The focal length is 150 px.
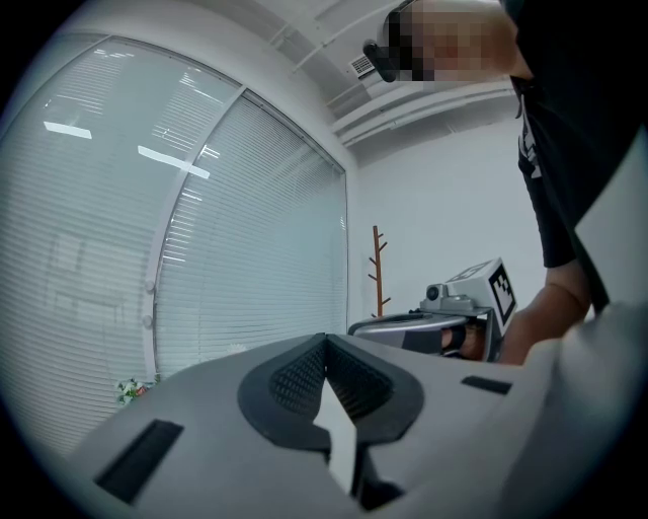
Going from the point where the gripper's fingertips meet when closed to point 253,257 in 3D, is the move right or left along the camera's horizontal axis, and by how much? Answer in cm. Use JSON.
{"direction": "left", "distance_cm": 32.3}

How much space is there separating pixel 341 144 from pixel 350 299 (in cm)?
157.9

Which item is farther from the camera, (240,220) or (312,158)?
(312,158)

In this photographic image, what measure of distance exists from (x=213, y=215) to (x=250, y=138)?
0.509 m

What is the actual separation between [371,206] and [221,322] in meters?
1.478

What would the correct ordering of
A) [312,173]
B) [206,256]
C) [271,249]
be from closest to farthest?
[206,256], [271,249], [312,173]

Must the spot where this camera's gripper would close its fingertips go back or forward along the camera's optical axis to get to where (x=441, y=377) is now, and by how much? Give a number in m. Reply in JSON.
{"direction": "back", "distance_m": 0.063}

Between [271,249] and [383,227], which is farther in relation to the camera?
[383,227]

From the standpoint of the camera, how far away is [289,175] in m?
0.850

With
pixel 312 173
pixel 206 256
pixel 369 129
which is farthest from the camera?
pixel 369 129

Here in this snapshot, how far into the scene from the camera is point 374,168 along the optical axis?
1500 millimetres

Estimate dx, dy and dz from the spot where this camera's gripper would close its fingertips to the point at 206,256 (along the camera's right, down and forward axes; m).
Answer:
(-0.452, -0.061, 0.378)

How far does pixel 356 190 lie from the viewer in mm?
1496

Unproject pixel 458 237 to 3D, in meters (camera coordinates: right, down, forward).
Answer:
(1.011, -0.162, 0.939)

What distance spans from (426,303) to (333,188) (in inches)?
48.47

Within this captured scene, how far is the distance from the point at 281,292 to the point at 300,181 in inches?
27.25

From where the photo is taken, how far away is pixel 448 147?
1030 mm

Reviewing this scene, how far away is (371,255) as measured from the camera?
1312mm

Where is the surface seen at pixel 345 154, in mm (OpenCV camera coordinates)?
(225, -1124, 1450)

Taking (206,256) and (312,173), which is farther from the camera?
(312,173)

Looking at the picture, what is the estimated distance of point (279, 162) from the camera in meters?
0.805

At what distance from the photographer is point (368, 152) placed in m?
1.593

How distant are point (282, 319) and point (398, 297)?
880 mm

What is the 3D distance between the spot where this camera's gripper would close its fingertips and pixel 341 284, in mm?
1024

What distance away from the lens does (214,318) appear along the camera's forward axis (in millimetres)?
480

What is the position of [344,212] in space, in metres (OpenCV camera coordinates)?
(0.172, -0.403, 1.279)

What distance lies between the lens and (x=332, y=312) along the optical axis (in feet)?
3.280
